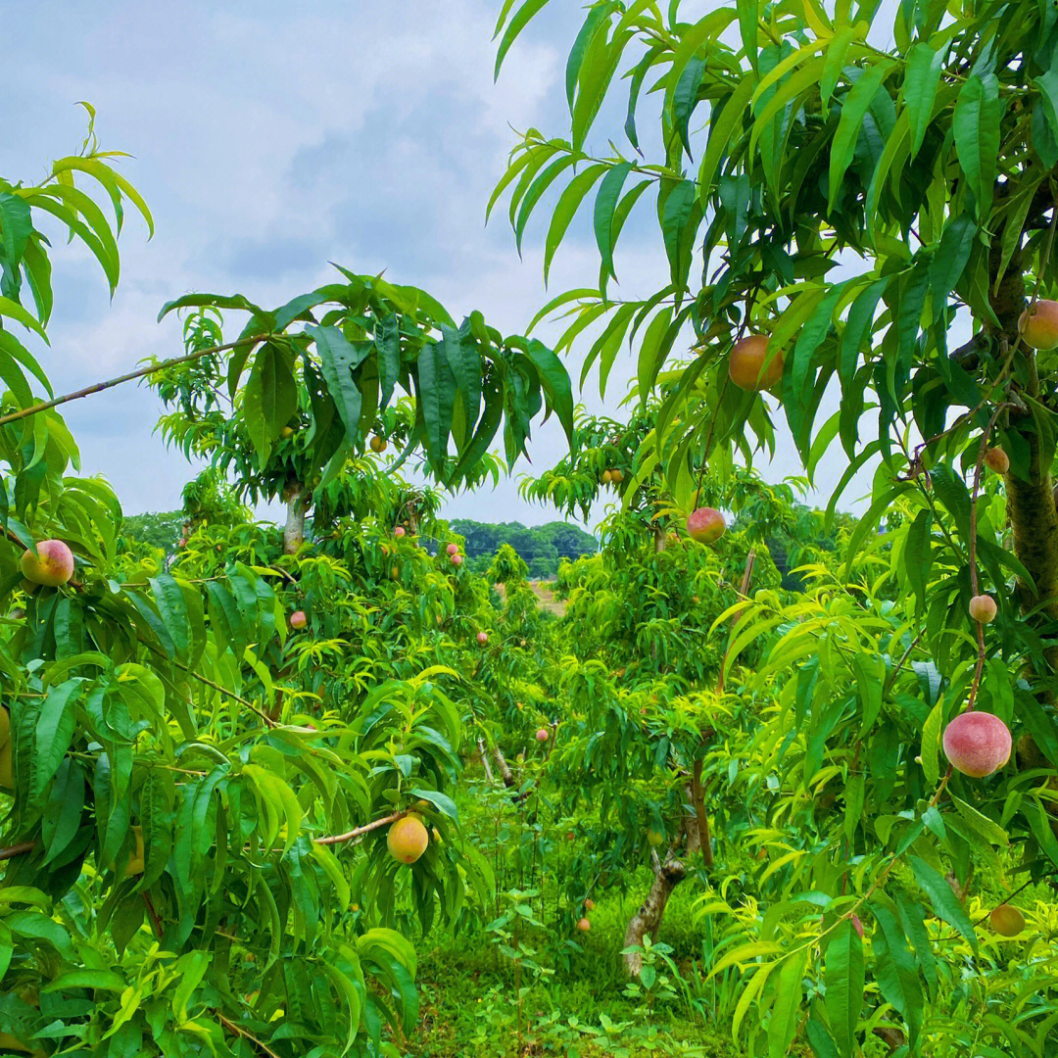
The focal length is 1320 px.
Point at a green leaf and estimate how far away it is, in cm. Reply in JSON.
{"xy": [853, 122], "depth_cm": 113.5}
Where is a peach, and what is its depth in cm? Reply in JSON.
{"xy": [977, 744], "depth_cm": 132.1}
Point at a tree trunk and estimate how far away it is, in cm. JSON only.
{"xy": [659, 894], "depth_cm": 387.9}
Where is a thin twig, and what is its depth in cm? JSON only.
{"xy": [360, 830], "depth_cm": 154.9}
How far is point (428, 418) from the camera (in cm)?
125.1
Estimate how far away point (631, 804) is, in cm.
364.0
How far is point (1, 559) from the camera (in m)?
1.530
